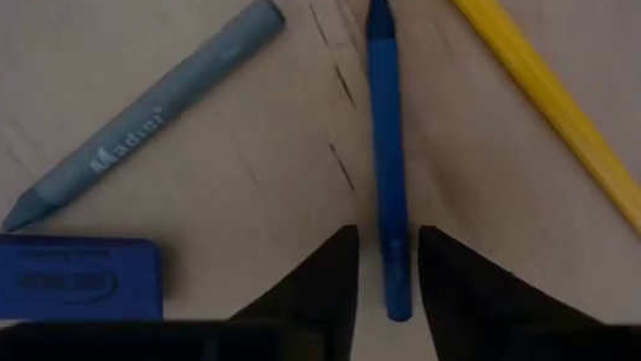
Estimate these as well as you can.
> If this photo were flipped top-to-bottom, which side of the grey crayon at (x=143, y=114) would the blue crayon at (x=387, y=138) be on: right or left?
right
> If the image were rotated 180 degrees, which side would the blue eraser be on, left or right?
right
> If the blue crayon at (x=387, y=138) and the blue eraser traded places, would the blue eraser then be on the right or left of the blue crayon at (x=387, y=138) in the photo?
right
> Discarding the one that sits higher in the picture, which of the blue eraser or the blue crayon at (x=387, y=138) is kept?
the blue eraser
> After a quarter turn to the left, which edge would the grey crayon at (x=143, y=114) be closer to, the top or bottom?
bottom
